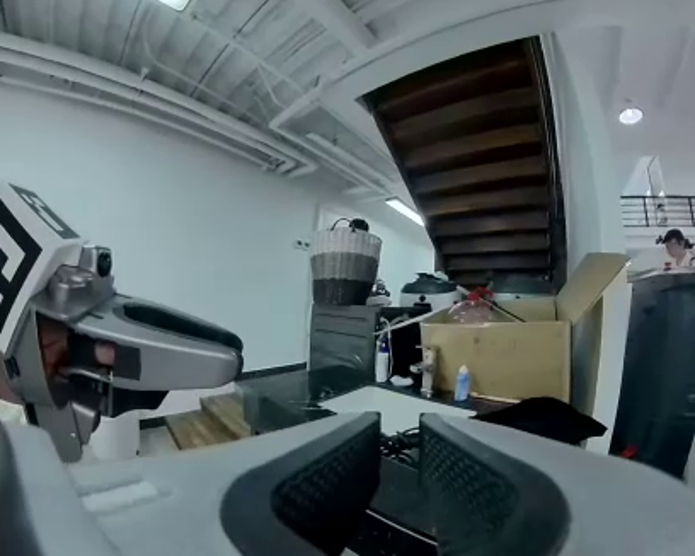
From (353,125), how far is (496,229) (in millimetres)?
1586

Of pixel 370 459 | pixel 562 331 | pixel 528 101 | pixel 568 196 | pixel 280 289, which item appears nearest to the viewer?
pixel 370 459

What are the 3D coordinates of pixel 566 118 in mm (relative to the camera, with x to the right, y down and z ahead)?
(1342, -1063, 1145)

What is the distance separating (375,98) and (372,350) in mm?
1901

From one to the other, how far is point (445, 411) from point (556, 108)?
7.402 feet

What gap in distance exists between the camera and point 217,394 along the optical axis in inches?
89.83

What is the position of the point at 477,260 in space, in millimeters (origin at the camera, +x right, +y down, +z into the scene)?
(1411, -207, 2586)

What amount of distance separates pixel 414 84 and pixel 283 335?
2691 millimetres

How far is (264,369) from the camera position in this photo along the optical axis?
8.902ft

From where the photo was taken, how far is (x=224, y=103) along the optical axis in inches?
84.06

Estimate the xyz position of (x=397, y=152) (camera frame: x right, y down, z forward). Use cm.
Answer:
(40.6, -109.4, 210.6)

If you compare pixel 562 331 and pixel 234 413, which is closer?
pixel 562 331

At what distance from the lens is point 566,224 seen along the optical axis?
1.917 metres

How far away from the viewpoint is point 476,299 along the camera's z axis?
1.177 m

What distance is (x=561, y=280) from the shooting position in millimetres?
2000

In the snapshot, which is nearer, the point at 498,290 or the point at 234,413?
the point at 498,290

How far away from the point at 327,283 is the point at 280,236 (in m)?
1.700

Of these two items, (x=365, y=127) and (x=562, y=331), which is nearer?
(x=562, y=331)

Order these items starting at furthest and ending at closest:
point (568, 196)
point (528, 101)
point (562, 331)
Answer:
1. point (568, 196)
2. point (528, 101)
3. point (562, 331)

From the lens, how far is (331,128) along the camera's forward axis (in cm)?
236.4

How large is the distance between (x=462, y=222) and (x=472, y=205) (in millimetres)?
284

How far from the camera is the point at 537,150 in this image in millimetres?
1504

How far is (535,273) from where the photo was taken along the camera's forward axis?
2.210m
